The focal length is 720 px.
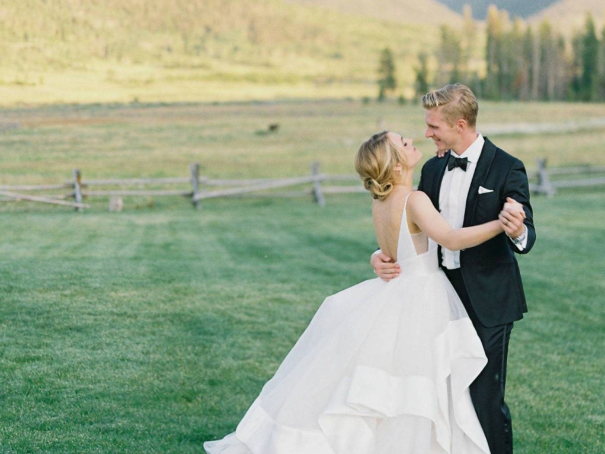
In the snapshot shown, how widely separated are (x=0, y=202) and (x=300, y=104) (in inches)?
503

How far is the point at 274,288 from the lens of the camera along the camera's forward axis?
941 centimetres

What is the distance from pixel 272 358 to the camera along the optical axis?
6.83 m

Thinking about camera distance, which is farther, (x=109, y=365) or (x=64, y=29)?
(x=64, y=29)

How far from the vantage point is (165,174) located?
68.1 ft

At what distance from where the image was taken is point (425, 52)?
138 feet

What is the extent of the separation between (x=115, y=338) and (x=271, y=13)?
21753 millimetres

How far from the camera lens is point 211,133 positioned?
74.7 feet

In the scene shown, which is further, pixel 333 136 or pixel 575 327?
pixel 333 136

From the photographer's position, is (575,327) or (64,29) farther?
(64,29)

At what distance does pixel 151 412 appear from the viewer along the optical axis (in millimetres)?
5406

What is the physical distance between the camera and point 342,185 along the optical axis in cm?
2529

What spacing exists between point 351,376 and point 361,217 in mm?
14760

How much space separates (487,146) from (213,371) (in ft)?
12.3

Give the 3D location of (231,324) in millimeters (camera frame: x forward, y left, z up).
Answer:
(7719, 752, -1040)

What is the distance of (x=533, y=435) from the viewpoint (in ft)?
17.1

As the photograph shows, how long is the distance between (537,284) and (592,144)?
26369 millimetres

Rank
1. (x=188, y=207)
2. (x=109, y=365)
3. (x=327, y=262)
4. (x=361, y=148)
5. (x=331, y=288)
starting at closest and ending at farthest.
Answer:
(x=361, y=148), (x=109, y=365), (x=331, y=288), (x=327, y=262), (x=188, y=207)

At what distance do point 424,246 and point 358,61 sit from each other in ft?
95.0

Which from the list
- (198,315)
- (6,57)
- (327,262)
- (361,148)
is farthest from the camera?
(6,57)

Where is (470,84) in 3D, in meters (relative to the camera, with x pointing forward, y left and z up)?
(52.08, -12.16, 10.29)

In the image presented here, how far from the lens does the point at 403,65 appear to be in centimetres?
3670

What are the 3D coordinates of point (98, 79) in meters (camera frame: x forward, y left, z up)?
(17.87, 5.01, 3.61)
